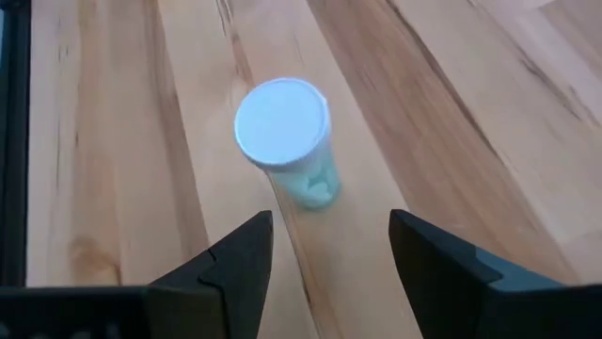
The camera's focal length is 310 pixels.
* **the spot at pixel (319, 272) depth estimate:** 129 millimetres
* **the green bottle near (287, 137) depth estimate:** 85 millimetres
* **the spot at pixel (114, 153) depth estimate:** 170 millimetres
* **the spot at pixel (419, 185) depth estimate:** 132 millimetres
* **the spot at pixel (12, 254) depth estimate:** 161 millimetres
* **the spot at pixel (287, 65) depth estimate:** 166 millimetres
